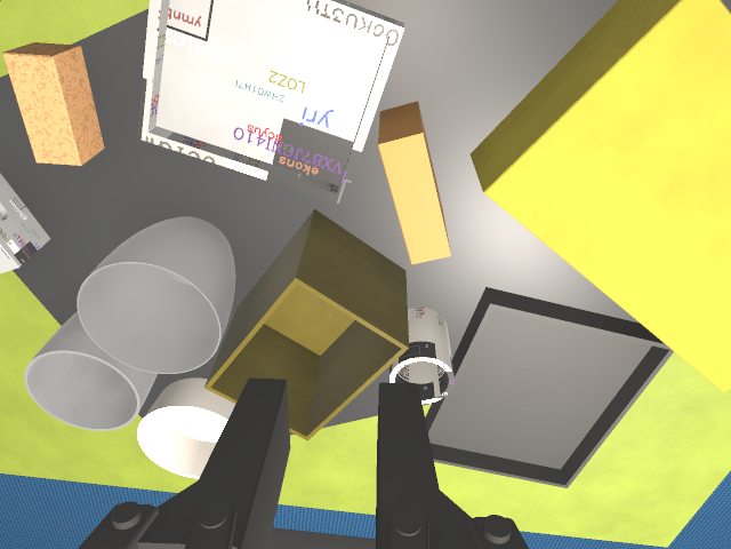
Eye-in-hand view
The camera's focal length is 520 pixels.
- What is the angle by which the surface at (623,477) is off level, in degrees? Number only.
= 0
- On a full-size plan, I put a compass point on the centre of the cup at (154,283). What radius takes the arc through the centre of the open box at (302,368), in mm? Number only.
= 107
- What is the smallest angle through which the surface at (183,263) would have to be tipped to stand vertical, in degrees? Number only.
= 1
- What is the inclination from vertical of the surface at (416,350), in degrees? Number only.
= 0
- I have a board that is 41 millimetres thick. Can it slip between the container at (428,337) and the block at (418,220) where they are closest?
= Yes
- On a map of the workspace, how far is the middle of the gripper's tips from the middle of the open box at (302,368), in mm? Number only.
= 157
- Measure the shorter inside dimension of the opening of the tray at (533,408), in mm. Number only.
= 155
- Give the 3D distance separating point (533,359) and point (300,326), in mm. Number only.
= 211
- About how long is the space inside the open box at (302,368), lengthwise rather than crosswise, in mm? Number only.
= 116
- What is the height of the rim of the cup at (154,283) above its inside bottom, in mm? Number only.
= 88
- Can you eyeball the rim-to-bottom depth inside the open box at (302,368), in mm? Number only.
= 92
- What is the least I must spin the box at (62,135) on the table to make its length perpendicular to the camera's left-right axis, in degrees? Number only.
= 1
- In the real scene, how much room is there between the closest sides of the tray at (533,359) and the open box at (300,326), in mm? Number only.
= 68
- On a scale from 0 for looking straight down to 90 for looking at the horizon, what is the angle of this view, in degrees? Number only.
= 34
